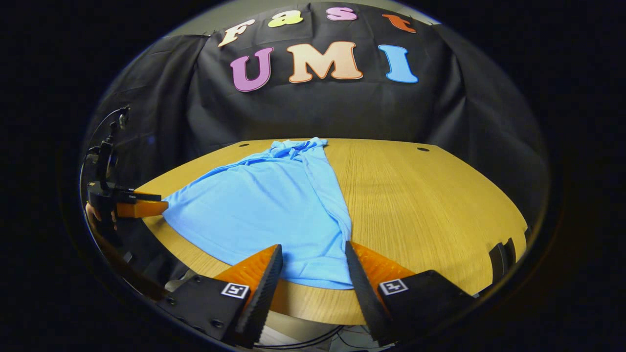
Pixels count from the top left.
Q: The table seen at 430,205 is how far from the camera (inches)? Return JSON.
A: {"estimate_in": 8}
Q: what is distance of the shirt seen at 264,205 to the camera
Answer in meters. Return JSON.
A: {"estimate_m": 0.24}
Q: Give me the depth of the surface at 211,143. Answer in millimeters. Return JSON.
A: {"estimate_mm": 839}
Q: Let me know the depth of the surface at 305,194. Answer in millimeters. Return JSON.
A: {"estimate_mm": 266}
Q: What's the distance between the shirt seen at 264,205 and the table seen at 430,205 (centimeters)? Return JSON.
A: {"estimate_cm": 27}
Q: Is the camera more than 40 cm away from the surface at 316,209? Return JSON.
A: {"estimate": false}
